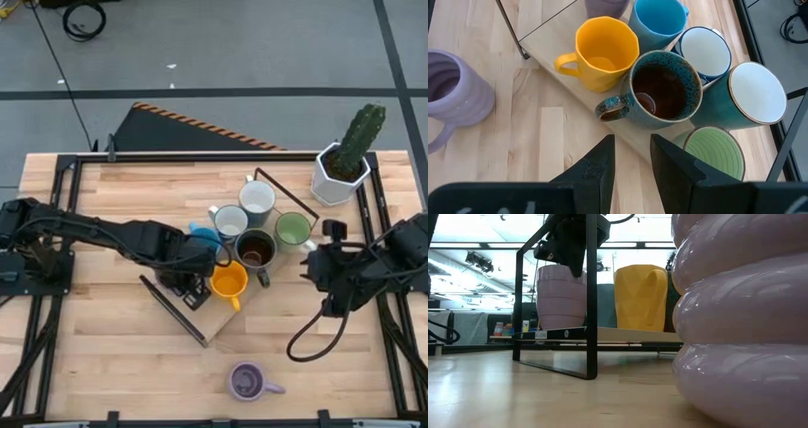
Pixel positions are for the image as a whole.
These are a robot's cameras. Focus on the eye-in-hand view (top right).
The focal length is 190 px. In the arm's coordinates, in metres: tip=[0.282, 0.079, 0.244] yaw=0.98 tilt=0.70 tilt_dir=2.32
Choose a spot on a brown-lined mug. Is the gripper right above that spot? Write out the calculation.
Brown-lined mug: pixel (666, 89)
Spot straight below the gripper: (595, 161)
Offset right in the picture ≈ 0.102 m
Offset up in the picture ≈ 0.110 m
Picture right, in the arm's axes = (cos(yaw), sin(yaw)) = (cos(0.98), sin(0.98)) = (0.557, 0.830)
Picture up, in the arm's axes = (-sin(yaw), cos(yaw)) = (-0.830, 0.557)
Move = offset right × picture right + offset up × picture up = 0.102 × (0.557, 0.830) + 0.110 × (-0.830, 0.557) = (-0.034, 0.146) m
New position = tip + move = (0.282, 0.079) + (-0.034, 0.146) = (0.248, 0.225) m
Length of the move = √((-0.034)² + 0.146²) = 0.150 m
Lined up (within 0.02 m)? 0.150 ≥ 0.02, so no
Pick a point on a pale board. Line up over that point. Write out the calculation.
Pale board: pixel (547, 44)
Spot straight below the gripper: (595, 161)
Offset right in the picture ≈ -0.100 m
Offset up in the picture ≈ 0.201 m
Picture right, in the arm's axes = (cos(yaw), sin(yaw)) = (cos(0.98), sin(0.98)) = (0.557, 0.830)
Picture up, in the arm's axes = (-sin(yaw), cos(yaw)) = (-0.830, 0.557)
Move = offset right × picture right + offset up × picture up = -0.100 × (0.557, 0.830) + 0.201 × (-0.830, 0.557) = (-0.223, 0.029) m
New position = tip + move = (0.282, 0.079) + (-0.223, 0.029) = (0.059, 0.108) m
Length of the move = √((-0.223)² + 0.029²) = 0.225 m
Lined up before the move (within 0.02 m)? 0.225 ≥ 0.02, so no
